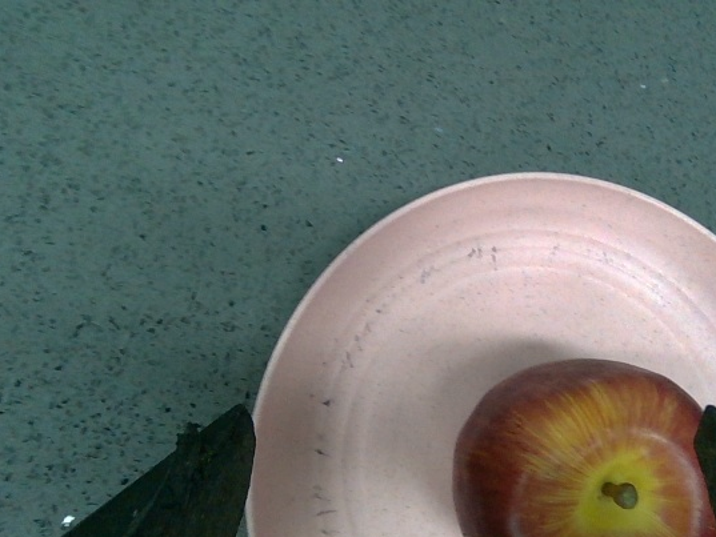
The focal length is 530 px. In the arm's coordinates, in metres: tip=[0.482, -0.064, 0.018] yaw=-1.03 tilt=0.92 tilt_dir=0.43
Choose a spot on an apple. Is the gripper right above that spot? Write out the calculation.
Apple: pixel (586, 513)
Going straight down, the gripper lands at: (405, 481)
Gap right in the picture ≈ 0.040 m
Gap up in the picture ≈ -0.013 m
Picture right, in the arm's axes = (cos(yaw), sin(yaw)) = (cos(-1.03), sin(-1.03)) = (0.515, -0.857)
Picture up, in the arm's axes = (-sin(yaw), cos(yaw)) = (0.857, 0.515)
Move = gap right × picture right + gap up × picture up = 0.040 × (0.515, -0.857) + (-0.013) × (0.857, 0.515) = (0.009, -0.041) m
New position = tip + move = (0.482, -0.064) + (0.009, -0.041) = (0.491, -0.105) m
Distance to move = √(0.009² + (-0.041)²) = 0.042 m
Lined up (within 0.02 m)? 0.042 ≥ 0.02, so no
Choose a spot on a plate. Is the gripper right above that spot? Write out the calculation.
Plate: pixel (499, 273)
Going straight down, the gripper lands at: (405, 481)
Gap right in the picture ≈ 0.036 m
Gap up in the picture ≈ 0.081 m
Picture right, in the arm's axes = (cos(yaw), sin(yaw)) = (cos(-1.03), sin(-1.03)) = (0.515, -0.857)
Picture up, in the arm's axes = (-sin(yaw), cos(yaw)) = (0.857, 0.515)
Move = gap right × picture right + gap up × picture up = 0.036 × (0.515, -0.857) + 0.081 × (0.857, 0.515) = (0.088, 0.011) m
New position = tip + move = (0.482, -0.064) + (0.088, 0.011) = (0.570, -0.053) m
Distance to move = √(0.088² + 0.011²) = 0.089 m
Lined up (within 0.02 m)? 0.089 ≥ 0.02, so no
